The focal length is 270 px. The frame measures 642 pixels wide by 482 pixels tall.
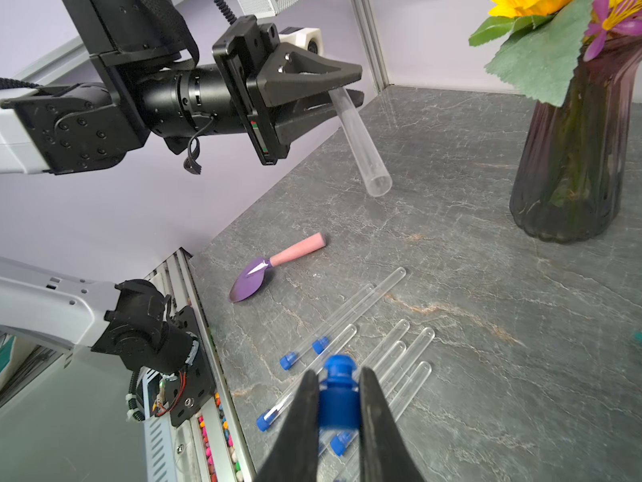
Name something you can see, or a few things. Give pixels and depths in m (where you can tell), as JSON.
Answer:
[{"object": "blue stopper", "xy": [337, 401], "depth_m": 0.080}, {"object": "clear test tube", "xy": [358, 141]}]

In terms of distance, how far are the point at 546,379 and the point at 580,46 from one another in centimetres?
25.7

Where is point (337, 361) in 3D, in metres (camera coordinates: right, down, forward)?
(0.006, 0.037, 0.089)

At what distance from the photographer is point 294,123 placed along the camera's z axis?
0.715 feet

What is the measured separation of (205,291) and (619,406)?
1.952 ft

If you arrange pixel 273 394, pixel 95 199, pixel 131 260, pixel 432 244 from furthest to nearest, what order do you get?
pixel 131 260 > pixel 95 199 > pixel 432 244 > pixel 273 394

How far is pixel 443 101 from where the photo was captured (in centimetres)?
59.2

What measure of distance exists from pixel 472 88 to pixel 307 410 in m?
0.703

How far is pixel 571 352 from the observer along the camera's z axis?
0.249 m

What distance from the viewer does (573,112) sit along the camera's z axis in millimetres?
221

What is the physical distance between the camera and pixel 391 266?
39.8 cm

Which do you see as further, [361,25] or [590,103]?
[361,25]

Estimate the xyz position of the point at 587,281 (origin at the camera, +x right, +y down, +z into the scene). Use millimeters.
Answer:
(287, 41, 275)

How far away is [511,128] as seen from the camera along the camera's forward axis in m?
0.453

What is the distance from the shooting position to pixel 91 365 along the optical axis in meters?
0.576

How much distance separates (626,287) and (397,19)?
0.663 meters

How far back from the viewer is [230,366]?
42.1cm

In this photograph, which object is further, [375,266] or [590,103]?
[375,266]
